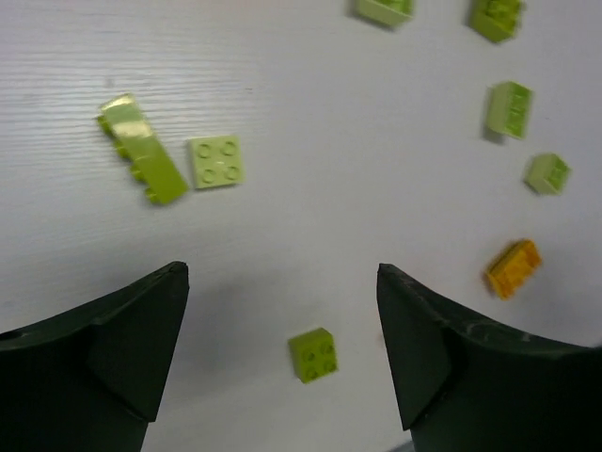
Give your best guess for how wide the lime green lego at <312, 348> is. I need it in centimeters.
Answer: about 3.4 centimetres
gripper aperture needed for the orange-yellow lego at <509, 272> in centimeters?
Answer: about 3.4 centimetres
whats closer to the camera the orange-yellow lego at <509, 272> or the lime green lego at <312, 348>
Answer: the lime green lego
